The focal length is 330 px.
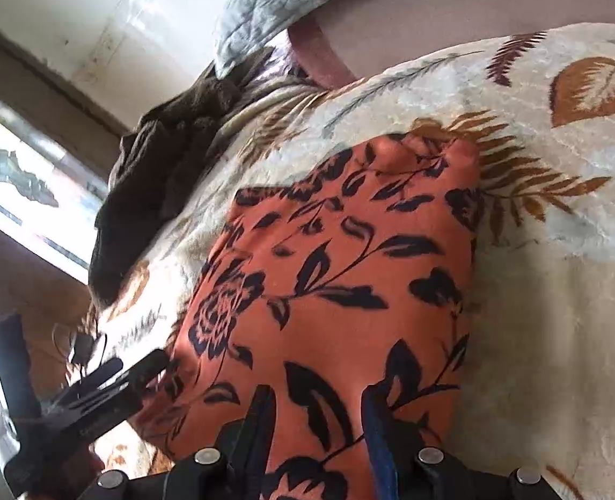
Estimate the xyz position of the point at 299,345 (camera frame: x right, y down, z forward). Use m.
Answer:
(-0.004, 0.044, 0.150)

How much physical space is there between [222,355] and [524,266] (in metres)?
0.18

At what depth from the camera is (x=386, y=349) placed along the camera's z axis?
130mm

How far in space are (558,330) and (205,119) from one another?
70.0 cm

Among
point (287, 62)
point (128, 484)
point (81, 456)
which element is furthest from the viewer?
point (287, 62)

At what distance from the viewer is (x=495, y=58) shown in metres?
0.30

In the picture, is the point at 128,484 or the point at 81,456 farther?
the point at 81,456

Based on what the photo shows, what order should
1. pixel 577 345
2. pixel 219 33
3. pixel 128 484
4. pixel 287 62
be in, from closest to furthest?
1. pixel 128 484
2. pixel 577 345
3. pixel 219 33
4. pixel 287 62

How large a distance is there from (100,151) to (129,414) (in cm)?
118.8

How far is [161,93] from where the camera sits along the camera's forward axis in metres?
1.04

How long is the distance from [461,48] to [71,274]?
1.20 m

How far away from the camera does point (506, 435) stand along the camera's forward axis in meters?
0.11

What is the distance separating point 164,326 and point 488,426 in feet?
1.13

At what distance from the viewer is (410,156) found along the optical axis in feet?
0.71

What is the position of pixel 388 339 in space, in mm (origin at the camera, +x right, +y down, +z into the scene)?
(34, 37, 132)

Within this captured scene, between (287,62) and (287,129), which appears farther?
(287,62)

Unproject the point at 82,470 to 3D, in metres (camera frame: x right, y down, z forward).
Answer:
(-0.163, 0.145, 0.153)

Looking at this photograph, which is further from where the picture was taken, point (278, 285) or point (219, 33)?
point (219, 33)

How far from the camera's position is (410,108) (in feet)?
1.08

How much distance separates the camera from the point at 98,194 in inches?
40.27

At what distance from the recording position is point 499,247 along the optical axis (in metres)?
0.18

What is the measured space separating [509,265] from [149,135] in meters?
0.65

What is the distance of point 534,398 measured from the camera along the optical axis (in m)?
0.12
